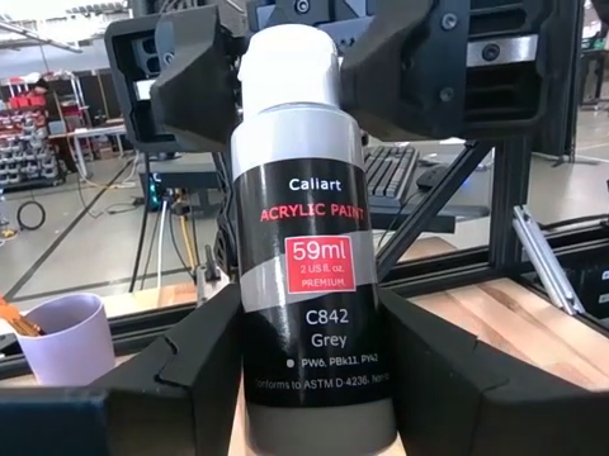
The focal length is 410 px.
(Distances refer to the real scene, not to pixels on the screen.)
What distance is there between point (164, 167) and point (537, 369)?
3.304ft

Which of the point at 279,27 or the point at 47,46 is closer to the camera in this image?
the point at 279,27

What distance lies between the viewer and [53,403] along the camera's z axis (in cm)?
3.3

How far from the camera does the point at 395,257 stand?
56.7 centimetres

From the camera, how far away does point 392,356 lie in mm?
90

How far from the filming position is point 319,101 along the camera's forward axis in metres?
0.100

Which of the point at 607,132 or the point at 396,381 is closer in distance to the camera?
the point at 396,381

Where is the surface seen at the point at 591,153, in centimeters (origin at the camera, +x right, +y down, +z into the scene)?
(291.6, -75.6, 441.8)

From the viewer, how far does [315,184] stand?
0.301ft

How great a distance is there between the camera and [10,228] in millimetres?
3807

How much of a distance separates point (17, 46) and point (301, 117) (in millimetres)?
5675

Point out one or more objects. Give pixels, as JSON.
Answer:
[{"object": "grey acrylic paint bottle", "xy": [312, 253]}]

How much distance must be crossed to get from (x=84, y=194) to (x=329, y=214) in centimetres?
536.6

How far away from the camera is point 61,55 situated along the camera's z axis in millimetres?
4503

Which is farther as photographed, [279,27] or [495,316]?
[495,316]

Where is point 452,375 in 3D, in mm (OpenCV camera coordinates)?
(23, 24, 67)

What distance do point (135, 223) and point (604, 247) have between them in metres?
3.721

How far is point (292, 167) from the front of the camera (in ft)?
0.302
